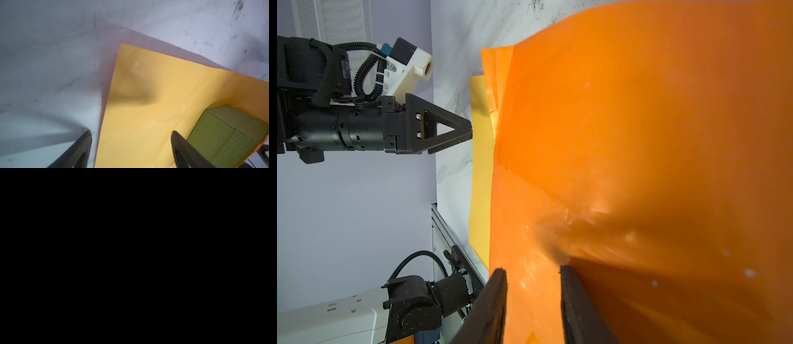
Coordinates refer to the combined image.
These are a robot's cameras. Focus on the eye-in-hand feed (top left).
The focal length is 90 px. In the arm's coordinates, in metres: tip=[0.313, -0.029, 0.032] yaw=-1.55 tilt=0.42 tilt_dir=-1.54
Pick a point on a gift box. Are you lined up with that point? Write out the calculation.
Gift box: at (227, 130)
Going straight down, the gripper lands at: (126, 123)
Error right in the picture ≈ 0.173 m
Error up in the picture ≈ -0.057 m
Picture right, in the arm's axes = (cos(yaw), sin(yaw)) = (cos(-1.55), sin(-1.55)) = (0.021, -1.000)
Picture up, in the arm's axes = (-sin(yaw), cos(yaw)) = (1.000, 0.021)
Move = error right * picture right + error up * picture up = 0.173 * (0.021, -1.000) + (-0.057) * (1.000, 0.021) = (-0.053, -0.174) m
New position = tip + move = (0.313, -0.029) + (-0.053, -0.174) = (0.260, -0.203) m
Distance to move = sqrt((-0.053)^2 + (-0.174)^2) = 0.182 m
Lined up (within 0.02 m)? 0.182 >= 0.02, so no
